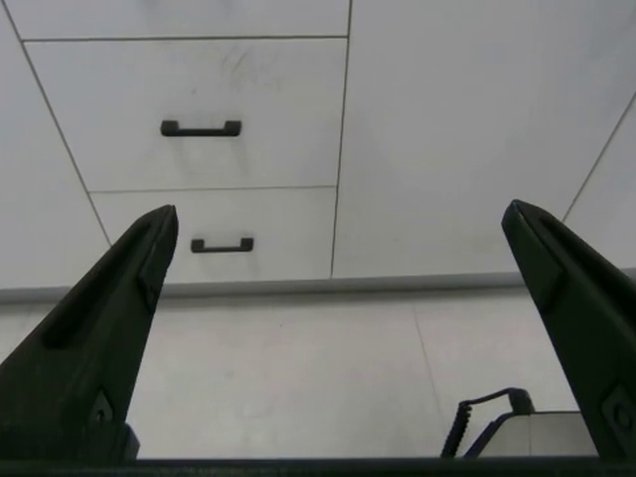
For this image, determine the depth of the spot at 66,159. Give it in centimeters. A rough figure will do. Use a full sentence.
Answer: Measured from the camera, the spot at 66,159 is 58cm away.
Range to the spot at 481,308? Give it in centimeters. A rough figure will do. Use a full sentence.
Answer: Measured from the camera, the spot at 481,308 is 88cm away.
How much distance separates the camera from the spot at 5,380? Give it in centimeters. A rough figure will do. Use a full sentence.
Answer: The estimated depth of the spot at 5,380 from the camera is 7cm.
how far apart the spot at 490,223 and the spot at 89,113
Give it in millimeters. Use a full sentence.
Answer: The segment joining the spot at 490,223 and the spot at 89,113 has a length of 620mm.
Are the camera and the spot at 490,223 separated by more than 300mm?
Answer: Yes
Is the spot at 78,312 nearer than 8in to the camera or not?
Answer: Yes
